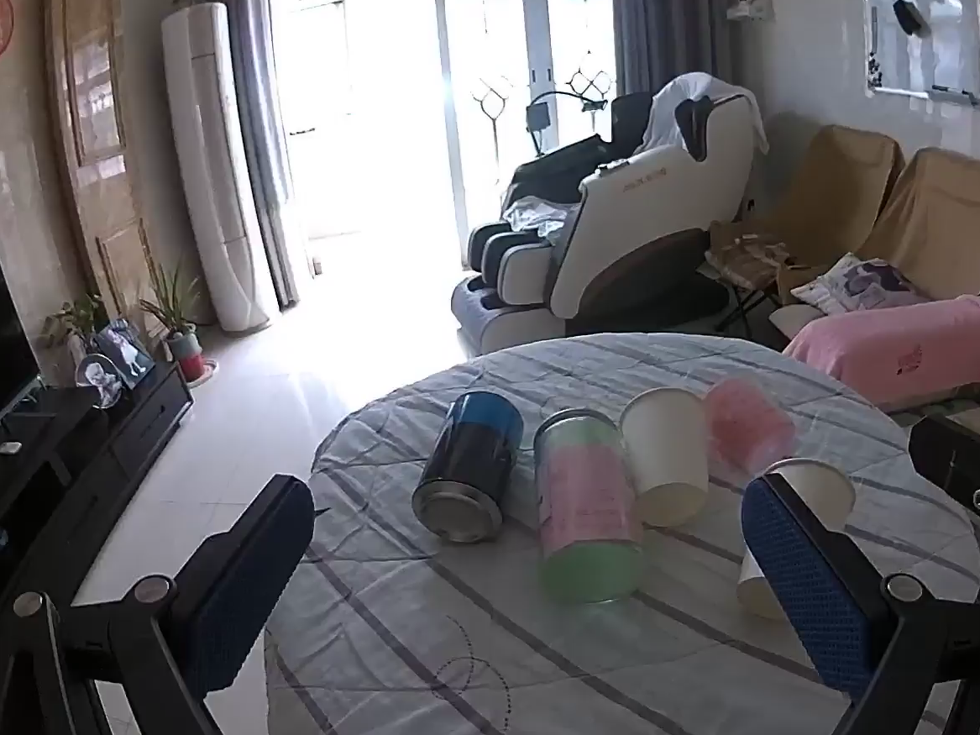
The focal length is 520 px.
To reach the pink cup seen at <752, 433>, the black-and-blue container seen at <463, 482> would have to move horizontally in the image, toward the right.
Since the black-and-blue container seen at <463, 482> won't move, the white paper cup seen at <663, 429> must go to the left in the image to meet it.
